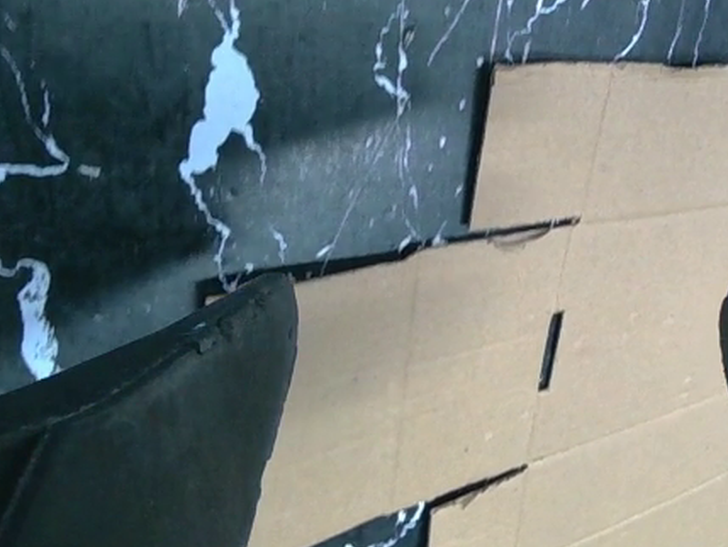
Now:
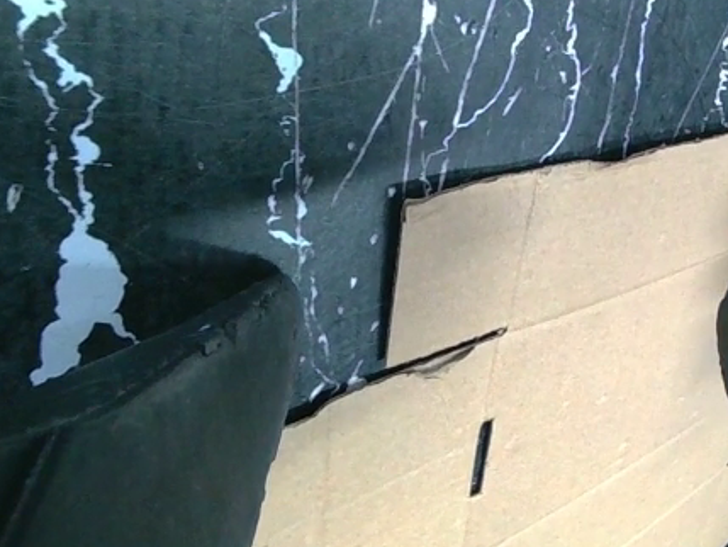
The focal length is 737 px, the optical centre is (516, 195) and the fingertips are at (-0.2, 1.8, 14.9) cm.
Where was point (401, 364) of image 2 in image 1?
[482, 231]
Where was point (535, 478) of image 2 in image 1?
[600, 388]
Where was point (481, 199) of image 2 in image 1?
[560, 79]
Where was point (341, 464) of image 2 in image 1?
[425, 318]
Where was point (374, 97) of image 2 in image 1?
out of view
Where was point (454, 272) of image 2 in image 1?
[534, 147]
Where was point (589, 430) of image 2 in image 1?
[655, 351]
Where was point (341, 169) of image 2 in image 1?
[438, 31]
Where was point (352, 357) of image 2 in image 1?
[437, 216]
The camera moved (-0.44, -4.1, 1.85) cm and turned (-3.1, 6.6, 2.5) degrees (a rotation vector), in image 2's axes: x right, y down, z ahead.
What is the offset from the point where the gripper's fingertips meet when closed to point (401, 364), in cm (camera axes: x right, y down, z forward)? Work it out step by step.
In image 1: (482, 231)
Lens distortion: small
With the camera's turn undone = (482, 231) rotated by (3.1, -6.6, -2.5) degrees = (397, 195)
Parallax in y = 195 - 364 = -169 px
Pixels from centre = 195 - 195 = 0 px
Depth = (focal length × move down - pixels from centre × move ahead) / parallax = (737 × (-4.1) - 0 × 1.85) / (-169) = (-3021.7 - 0) / (-169) = -3021.7 / (-169) = 17.9 cm
Right of the camera = (x - centre x) × depth / focal length = (401 - 516) × 17.9 / 737 = -2.8 cm
Down from the camera = (y - centre y) × depth / focal length = (364 - 195) × 17.9 / 737 = 4.1 cm
Offset = (right, down, depth) - fingertips = (-2.8, 4.1, 17.9) - (-0.2, 1.8, 14.9) = (-2.6, 2.3, 3.0) cm
Between the fingers? no
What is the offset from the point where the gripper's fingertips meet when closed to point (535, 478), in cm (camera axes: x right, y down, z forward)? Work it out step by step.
In image 1: (600, 388)
Lens distortion: small
With the camera's turn undone = (600, 388) rotated by (3.1, -6.6, -2.5) degrees = (522, 343)
Parallax in y = 343 - 478 = -135 px
Pixels from centre = 343 - 195 = 148 px
Depth = (focal length × move down - pixels from centre × move ahead) / parallax = (737 × (-4.1) - 148 × 1.85) / (-135) = (-3021.7 - 273.8) / (-135) = -3295.5 / (-135) = 24.4 cm
Right of the camera = (x - centre x) × depth / focal length = (535 - 516) × 24.4 / 737 = 0.6 cm
Down from the camera = (y - centre y) × depth / focal length = (478 - 195) × 24.4 / 737 = 9.4 cm
Offset = (right, down, depth) - fingertips = (0.6, 9.4, 24.4) - (-0.2, 1.8, 14.9) = (0.8, 7.6, 9.5) cm
Between the fingers? no
